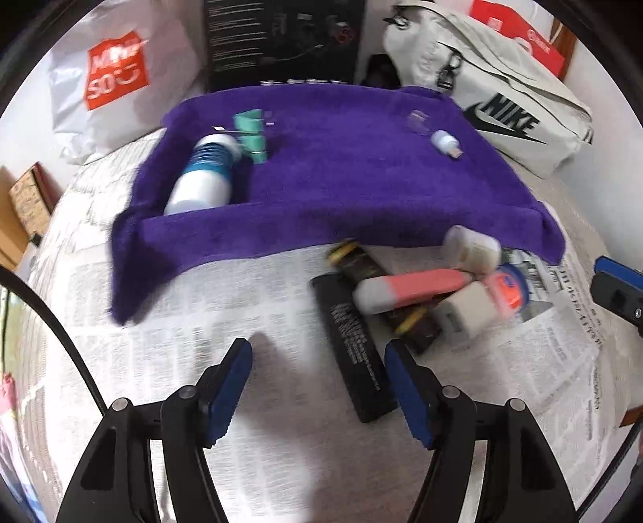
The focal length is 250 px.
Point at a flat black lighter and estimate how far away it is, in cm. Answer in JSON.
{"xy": [354, 354], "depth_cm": 10.8}
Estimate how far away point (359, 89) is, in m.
0.225
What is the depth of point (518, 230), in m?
0.152
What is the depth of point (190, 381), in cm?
11.2
